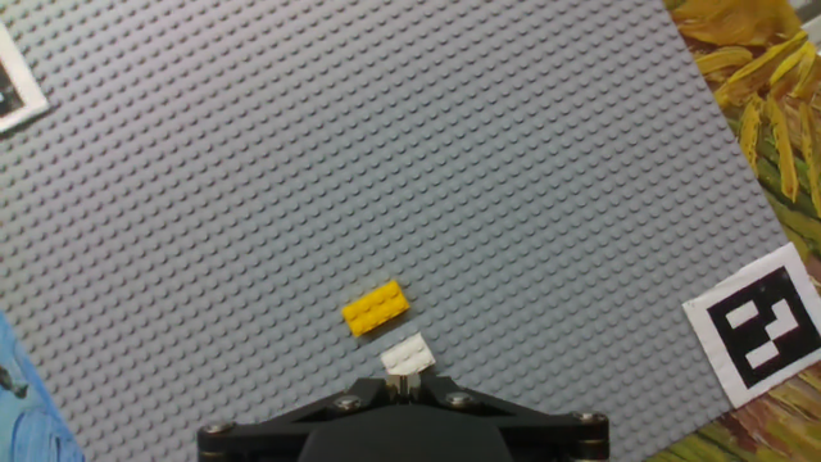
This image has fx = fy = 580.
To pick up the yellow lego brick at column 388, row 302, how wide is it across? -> 0.016 m.
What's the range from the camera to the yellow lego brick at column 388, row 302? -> 0.301 m.
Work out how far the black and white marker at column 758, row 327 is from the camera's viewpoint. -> 0.316 m.
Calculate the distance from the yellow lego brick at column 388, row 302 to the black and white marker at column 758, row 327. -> 0.202 m.
